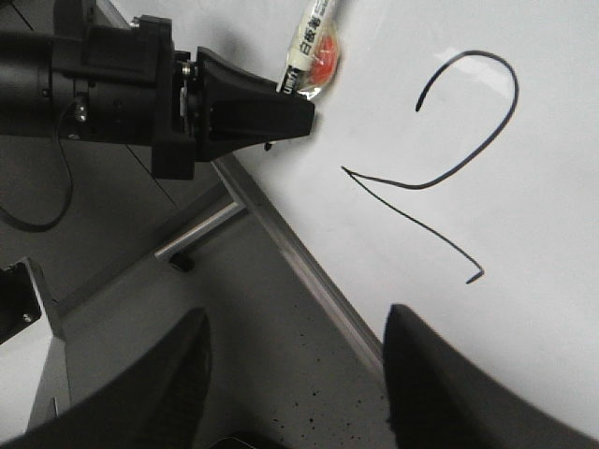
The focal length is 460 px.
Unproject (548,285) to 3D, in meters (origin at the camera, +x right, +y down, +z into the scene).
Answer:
(0.104, 0.030, 0.196)

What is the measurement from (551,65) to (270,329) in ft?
3.691

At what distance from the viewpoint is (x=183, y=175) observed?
22.7 cm

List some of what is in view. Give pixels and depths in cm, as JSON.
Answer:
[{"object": "digit", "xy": [453, 172], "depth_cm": 22.6}]

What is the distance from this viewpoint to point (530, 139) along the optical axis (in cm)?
19.8

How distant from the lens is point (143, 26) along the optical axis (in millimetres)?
236

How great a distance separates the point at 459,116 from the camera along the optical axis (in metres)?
0.222

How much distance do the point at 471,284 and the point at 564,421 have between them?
67 mm

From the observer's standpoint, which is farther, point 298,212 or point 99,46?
point 298,212

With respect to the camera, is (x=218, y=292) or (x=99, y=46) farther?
(x=218, y=292)

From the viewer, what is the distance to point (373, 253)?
0.268m

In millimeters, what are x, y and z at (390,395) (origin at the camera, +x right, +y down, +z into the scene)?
(20, 42, 108)

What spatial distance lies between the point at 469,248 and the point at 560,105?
7.4cm

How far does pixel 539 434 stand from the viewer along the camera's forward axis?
6.3cm

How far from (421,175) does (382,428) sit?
935 mm

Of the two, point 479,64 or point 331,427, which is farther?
point 331,427

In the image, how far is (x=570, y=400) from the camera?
0.631 feet

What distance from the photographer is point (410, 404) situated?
94mm
